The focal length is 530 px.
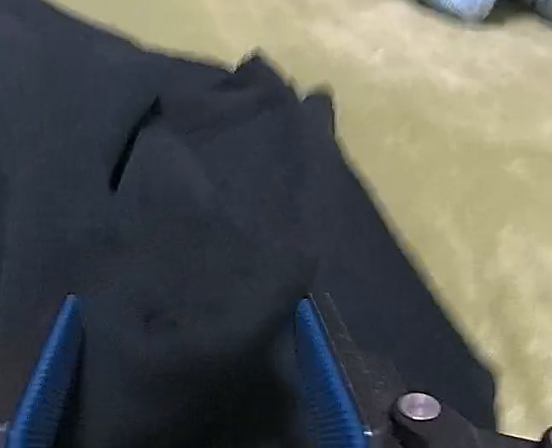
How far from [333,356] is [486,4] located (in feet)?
1.72

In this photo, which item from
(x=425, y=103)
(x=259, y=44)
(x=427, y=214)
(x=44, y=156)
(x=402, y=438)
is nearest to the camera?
(x=402, y=438)

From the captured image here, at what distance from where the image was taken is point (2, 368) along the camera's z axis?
0.08 metres

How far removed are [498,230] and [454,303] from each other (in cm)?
6.9

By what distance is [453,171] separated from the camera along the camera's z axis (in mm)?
335

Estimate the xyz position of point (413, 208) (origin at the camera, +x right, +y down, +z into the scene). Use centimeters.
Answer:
(8.2, -0.8, 30.6)

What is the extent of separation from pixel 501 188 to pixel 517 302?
0.306 feet

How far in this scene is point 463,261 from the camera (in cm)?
28.0

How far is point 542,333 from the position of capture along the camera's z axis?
0.25 m

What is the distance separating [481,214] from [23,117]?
0.856ft

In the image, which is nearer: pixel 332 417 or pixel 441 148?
pixel 332 417

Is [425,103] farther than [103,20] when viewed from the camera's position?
No

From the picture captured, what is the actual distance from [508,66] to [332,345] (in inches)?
17.94

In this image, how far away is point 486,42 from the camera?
0.49 m

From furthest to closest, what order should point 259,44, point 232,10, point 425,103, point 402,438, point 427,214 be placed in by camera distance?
point 232,10 → point 259,44 → point 425,103 → point 427,214 → point 402,438

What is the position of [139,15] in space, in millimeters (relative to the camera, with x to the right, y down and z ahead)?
(-126, -197, 459)

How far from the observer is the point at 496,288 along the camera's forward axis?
0.877 feet

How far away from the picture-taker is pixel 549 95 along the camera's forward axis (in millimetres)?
429

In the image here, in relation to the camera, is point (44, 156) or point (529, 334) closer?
point (44, 156)

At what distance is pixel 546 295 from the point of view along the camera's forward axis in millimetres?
266

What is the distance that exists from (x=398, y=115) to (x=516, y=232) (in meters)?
0.13

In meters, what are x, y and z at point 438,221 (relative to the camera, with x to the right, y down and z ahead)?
(0.096, 0.000, 0.300)

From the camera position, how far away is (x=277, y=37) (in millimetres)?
448
